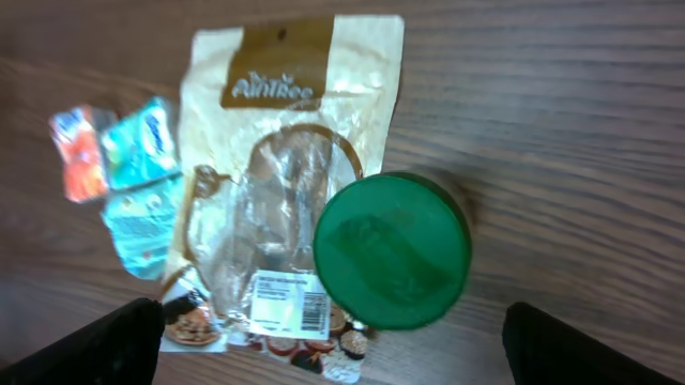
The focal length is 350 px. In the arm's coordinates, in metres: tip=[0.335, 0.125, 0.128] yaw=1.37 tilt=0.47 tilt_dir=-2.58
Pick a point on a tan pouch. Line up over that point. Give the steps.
Tan pouch: pixel (289, 160)
Going straight down, the gripper lands at: (380, 266)
Gap right in the image ~ -0.074 m
Gap up in the image ~ 0.042 m
Image right, in the arm's axes = (cos(yaw), sin(yaw)) = (cos(1.37), sin(1.37)) = (0.199, 0.980)
Image up, in the arm's axes = (-sin(yaw), cos(yaw)) = (-0.980, 0.199)
Move = gap right * image right + gap up * image up = -0.074 * (0.199, 0.980) + 0.042 * (-0.980, 0.199) = (-0.056, -0.064) m
Goal = tip + move = (0.335, 0.125) + (-0.056, -0.064) = (0.279, 0.061) m
Length of the move = sqrt((-0.056)**2 + (-0.064)**2) = 0.085 m
Lined up before the move (within 0.02 m)? 0.085 >= 0.02, so no
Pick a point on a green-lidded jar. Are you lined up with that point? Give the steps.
Green-lidded jar: pixel (391, 249)
Going straight down, the gripper lands at: (380, 266)
Gap right in the image ~ 0.004 m
Gap up in the image ~ 0.007 m
Image right, in the arm's axes = (cos(yaw), sin(yaw)) = (cos(1.37), sin(1.37)) = (0.199, 0.980)
Image up, in the arm's axes = (-sin(yaw), cos(yaw)) = (-0.980, 0.199)
Move = gap right * image right + gap up * image up = 0.004 * (0.199, 0.980) + 0.007 * (-0.980, 0.199) = (-0.006, 0.005) m
Goal = tip + move = (0.335, 0.125) + (-0.006, 0.005) = (0.329, 0.130) m
Length of the move = sqrt((-0.006)**2 + 0.005**2) = 0.008 m
Lined up (within 0.02 m)? 0.008 < 0.02, so yes
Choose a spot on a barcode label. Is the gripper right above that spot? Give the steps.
Barcode label: pixel (289, 302)
Going straight down, the gripper lands at: (380, 266)
Gap right in the image ~ -0.071 m
Gap up in the image ~ -0.047 m
Image right, in the arm's axes = (cos(yaw), sin(yaw)) = (cos(1.37), sin(1.37)) = (0.199, 0.980)
Image up, in the arm's axes = (-sin(yaw), cos(yaw)) = (-0.980, 0.199)
Move = gap right * image right + gap up * image up = -0.071 * (0.199, 0.980) + (-0.047) * (-0.980, 0.199) = (0.032, -0.079) m
Goal = tip + move = (0.335, 0.125) + (0.032, -0.079) = (0.367, 0.046) m
Length of the move = sqrt(0.032**2 + (-0.079)**2) = 0.085 m
Lined up (within 0.02 m)? 0.085 >= 0.02, so no
